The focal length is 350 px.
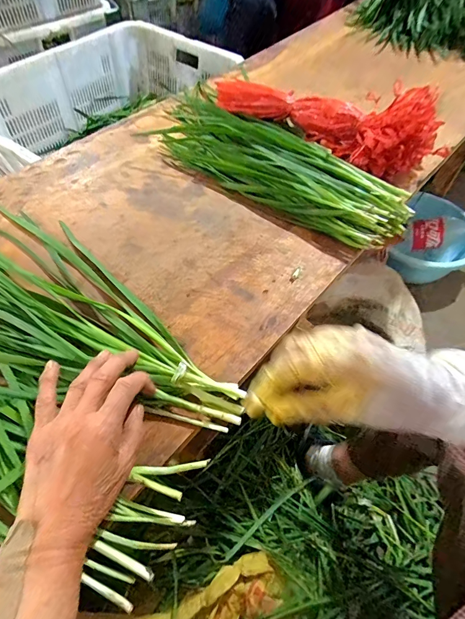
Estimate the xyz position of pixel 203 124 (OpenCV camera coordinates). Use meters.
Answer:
(-0.051, -0.298, 0.583)

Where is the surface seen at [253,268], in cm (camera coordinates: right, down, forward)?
(2.4, -4.8, 42.5)

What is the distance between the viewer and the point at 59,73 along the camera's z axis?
0.95 meters

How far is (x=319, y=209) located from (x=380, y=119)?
0.547ft

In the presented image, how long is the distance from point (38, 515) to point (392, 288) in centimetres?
84.3

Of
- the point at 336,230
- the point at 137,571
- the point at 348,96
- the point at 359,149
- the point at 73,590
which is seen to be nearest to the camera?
the point at 73,590

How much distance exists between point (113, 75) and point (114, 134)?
2.288ft

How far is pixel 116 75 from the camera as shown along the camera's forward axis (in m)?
1.09

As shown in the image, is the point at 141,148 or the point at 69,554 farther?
the point at 141,148

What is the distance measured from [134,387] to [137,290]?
15.1 centimetres

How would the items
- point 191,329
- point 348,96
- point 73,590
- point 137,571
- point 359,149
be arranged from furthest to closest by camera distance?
point 348,96 > point 359,149 > point 191,329 > point 137,571 > point 73,590

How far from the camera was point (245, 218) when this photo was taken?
18.77 inches

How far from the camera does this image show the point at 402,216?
45.1 cm

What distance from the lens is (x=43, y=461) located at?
0.22m

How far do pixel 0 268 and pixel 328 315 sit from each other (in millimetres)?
674

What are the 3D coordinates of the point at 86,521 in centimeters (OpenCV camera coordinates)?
(-9.7, 14.0, 21.1)

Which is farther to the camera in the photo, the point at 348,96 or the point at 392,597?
the point at 348,96

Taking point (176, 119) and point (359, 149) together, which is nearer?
point (359, 149)

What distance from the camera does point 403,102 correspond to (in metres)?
0.47

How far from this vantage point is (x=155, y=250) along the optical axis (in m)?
0.43

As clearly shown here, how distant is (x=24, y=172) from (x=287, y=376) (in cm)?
49.5

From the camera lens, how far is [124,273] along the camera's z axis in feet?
1.32

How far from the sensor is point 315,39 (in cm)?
77.6
